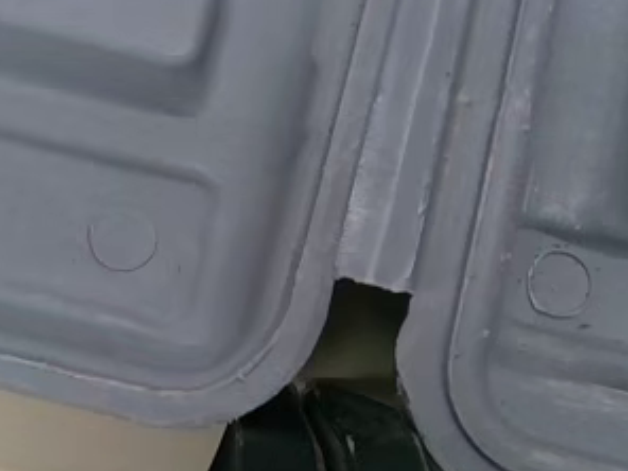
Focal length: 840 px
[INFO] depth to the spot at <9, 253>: 9 centimetres
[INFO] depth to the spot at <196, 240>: 9 centimetres
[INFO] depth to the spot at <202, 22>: 10 centimetres
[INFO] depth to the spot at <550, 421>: 9 centimetres
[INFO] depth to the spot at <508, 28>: 9 centimetres
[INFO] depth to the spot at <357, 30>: 9 centimetres
